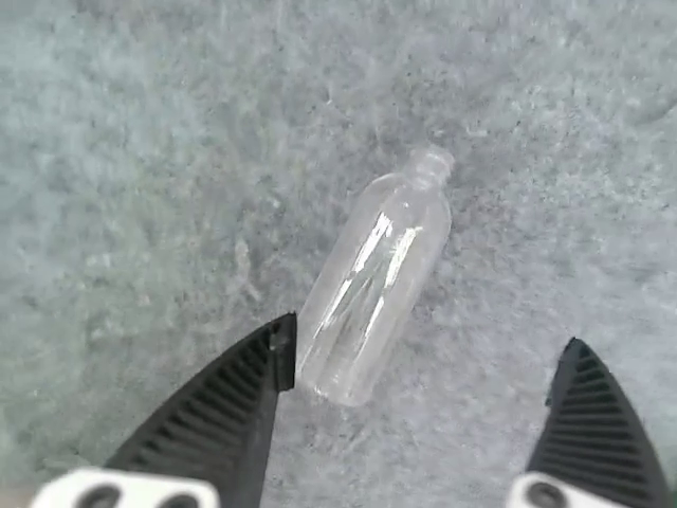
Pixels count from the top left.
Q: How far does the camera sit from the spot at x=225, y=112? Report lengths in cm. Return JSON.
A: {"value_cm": 20.3}
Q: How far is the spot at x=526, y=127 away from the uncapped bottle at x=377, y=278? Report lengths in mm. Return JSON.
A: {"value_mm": 111}
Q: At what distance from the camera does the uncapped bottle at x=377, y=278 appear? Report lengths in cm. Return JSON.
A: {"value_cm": 23.2}
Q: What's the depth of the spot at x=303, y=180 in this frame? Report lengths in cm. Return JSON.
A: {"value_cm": 21.5}
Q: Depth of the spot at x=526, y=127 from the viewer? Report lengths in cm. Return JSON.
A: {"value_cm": 24.7}
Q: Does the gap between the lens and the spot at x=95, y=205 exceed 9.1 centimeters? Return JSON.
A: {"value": true}
